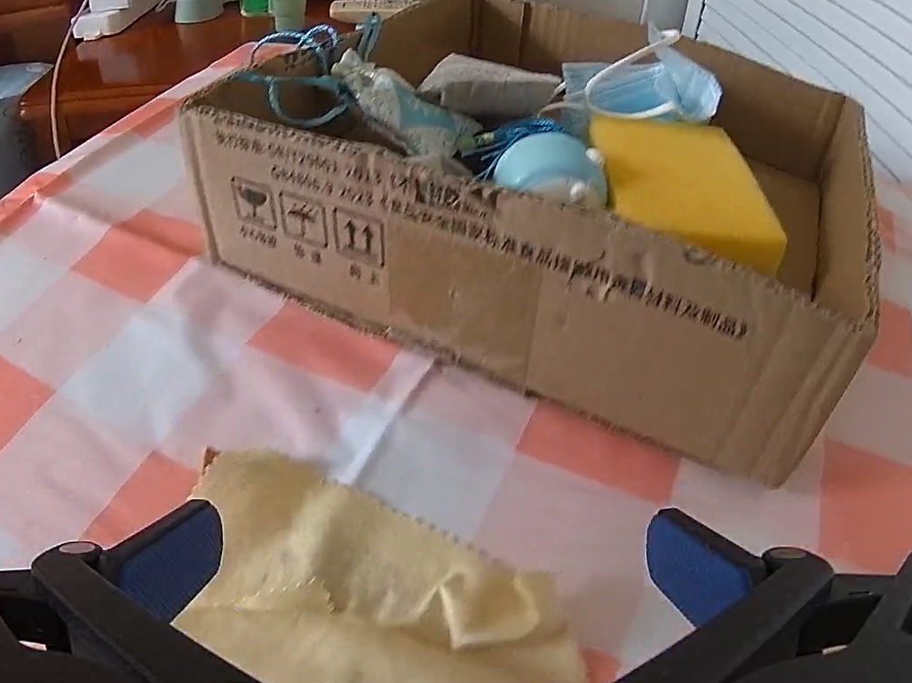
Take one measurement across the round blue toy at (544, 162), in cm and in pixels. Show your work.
Physical size ≈ 4.1 cm
Edges: (502, 152), (602, 176)
Size in pixels = √((602 - 502)² + (176 - 152)²) = 103 px
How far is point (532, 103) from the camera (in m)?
0.28
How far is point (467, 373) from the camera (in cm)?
24.4
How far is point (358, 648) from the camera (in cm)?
17.0
